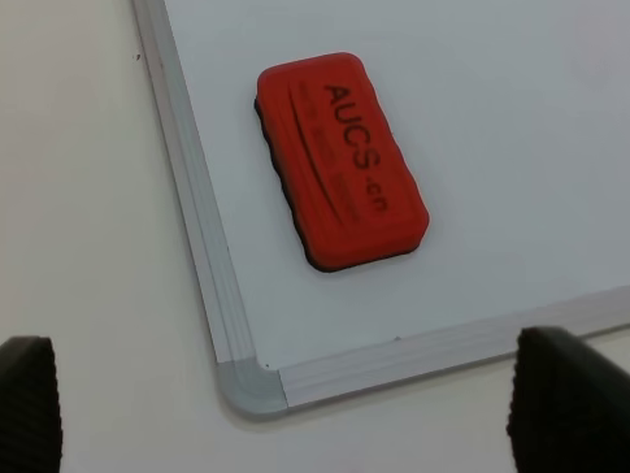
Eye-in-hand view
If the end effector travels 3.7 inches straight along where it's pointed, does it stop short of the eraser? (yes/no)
Yes.
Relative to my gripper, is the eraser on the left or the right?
The eraser? right.
